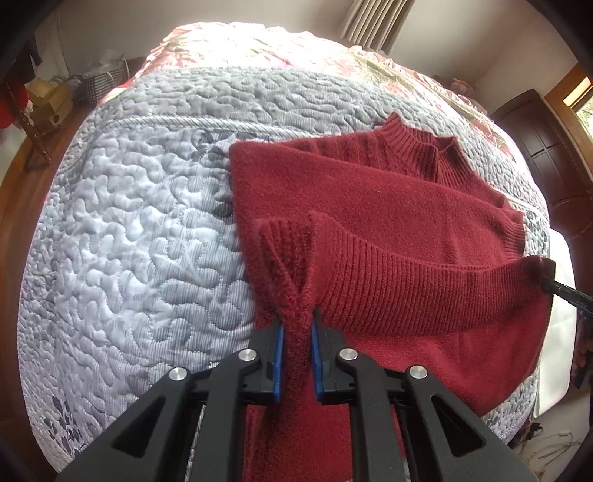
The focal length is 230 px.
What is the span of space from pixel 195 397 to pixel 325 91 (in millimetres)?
339

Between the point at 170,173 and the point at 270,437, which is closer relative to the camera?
the point at 270,437

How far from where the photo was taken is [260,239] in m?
0.133

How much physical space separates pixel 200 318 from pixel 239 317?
1.22 inches

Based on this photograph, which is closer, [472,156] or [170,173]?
[170,173]

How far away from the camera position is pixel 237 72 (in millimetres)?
237

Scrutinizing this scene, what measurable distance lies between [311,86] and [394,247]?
24.0 centimetres

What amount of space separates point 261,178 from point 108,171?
6.82 inches

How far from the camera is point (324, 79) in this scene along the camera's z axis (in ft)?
0.872

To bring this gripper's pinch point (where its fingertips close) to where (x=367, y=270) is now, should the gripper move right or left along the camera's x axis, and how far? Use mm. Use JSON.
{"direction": "right", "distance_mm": 48}

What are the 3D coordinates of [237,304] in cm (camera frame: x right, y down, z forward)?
(-4.6, 4.0, 17.0)

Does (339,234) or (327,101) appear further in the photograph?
(327,101)

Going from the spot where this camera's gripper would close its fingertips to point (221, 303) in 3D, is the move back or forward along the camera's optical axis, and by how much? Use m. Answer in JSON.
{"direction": "forward", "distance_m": 0.034}

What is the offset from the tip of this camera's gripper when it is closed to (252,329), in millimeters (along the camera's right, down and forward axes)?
(-34, 25, 37)

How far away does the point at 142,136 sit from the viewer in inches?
7.29

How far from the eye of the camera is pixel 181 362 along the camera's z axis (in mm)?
134

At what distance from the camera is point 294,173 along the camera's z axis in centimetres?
19.7

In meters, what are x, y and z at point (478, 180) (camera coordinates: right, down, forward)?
(0.281, -0.110, 0.255)

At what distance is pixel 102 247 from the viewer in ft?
0.512

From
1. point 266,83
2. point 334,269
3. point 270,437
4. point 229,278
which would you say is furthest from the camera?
point 266,83

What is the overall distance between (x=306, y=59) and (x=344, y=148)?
0.761 metres

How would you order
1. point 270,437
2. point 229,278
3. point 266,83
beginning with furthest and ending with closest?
point 266,83
point 229,278
point 270,437

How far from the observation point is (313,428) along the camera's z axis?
0.113 metres

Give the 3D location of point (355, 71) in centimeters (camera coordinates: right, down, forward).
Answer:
(24.5, -74.5, 69.6)

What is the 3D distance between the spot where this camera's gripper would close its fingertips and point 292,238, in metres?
0.043

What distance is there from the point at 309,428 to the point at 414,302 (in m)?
0.118

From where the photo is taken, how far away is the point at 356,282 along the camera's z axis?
0.146 m
